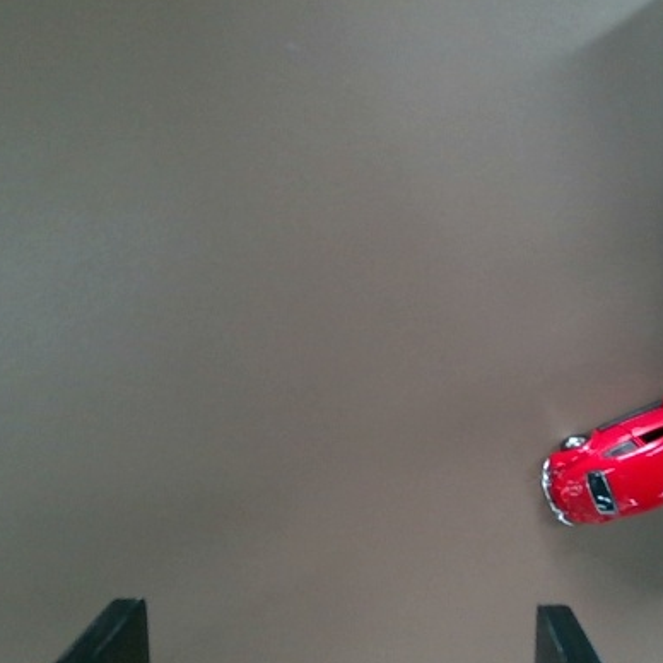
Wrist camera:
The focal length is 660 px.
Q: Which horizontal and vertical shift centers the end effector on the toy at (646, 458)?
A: right by 11.8 cm / up by 1.3 cm
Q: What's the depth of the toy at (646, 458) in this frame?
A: ~27.3 cm
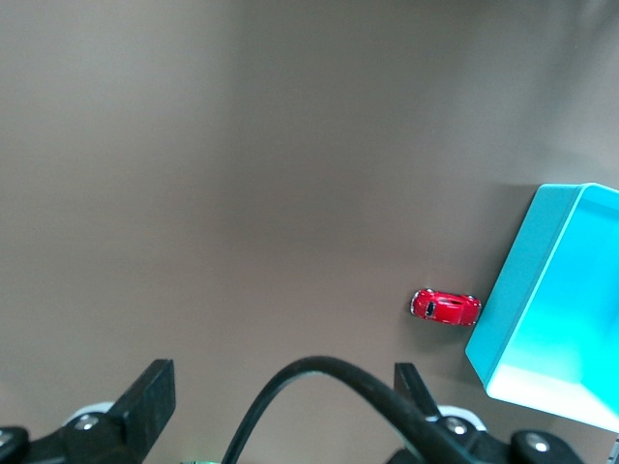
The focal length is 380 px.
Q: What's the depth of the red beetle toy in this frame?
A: ~53.6 cm
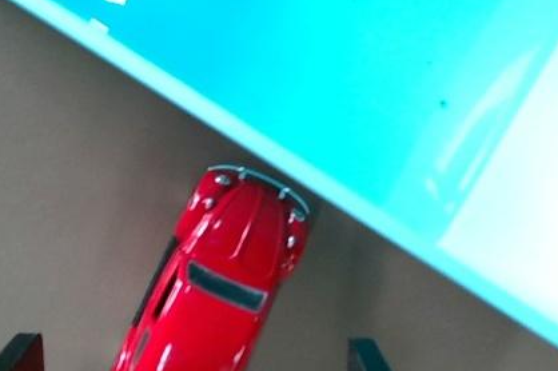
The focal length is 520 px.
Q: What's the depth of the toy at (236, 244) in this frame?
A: ~15.1 cm
